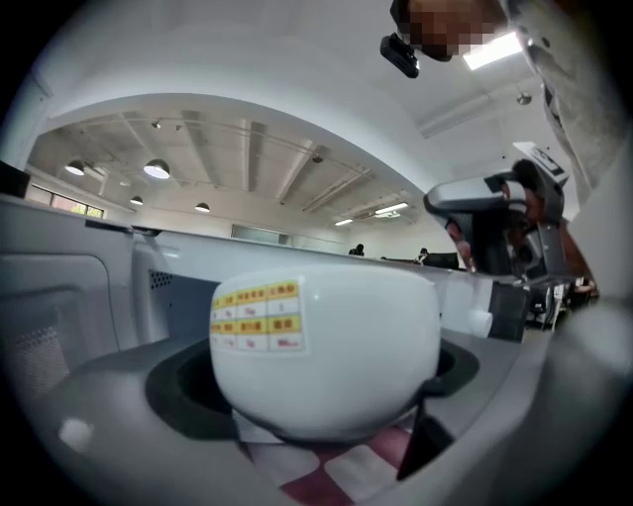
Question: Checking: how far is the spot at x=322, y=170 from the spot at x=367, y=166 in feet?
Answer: 9.7

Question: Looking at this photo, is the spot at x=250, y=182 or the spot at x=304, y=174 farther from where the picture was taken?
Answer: spot at x=250, y=182

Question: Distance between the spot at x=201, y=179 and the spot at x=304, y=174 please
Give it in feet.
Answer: 13.3

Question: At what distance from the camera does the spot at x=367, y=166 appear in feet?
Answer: 5.1

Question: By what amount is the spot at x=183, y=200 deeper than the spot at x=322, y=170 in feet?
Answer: 2.3

